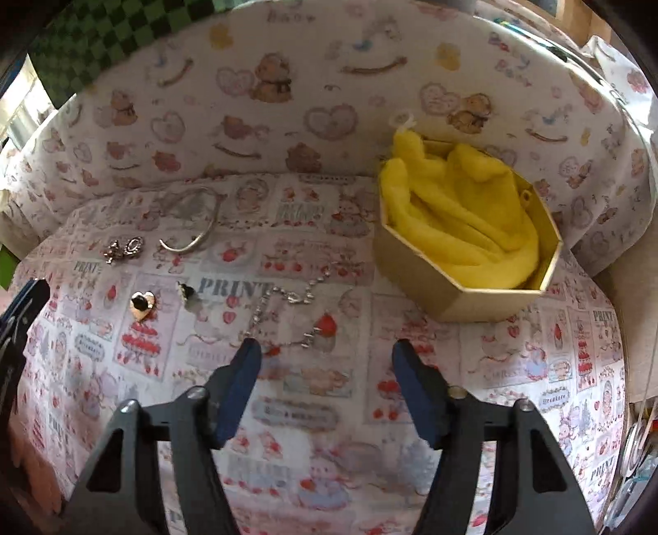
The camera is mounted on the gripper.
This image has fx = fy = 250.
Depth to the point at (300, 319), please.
138 millimetres
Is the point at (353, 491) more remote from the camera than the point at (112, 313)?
No
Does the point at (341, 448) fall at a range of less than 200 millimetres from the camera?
Yes
